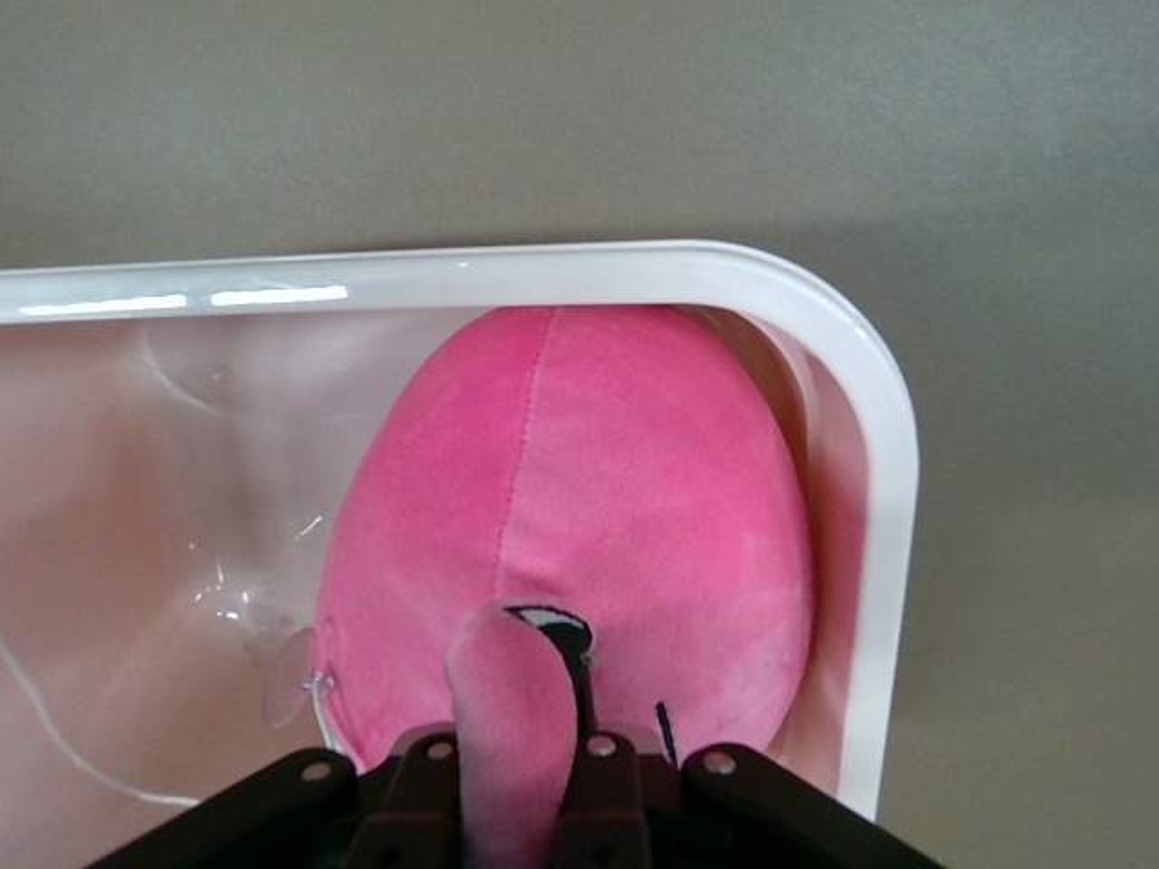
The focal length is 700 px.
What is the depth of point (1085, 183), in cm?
26.9
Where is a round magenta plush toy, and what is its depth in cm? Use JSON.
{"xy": [582, 466], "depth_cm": 16.5}
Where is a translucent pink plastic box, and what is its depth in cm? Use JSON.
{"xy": [194, 406], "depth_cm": 33.9}
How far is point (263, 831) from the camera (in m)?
0.097
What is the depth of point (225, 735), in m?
0.324
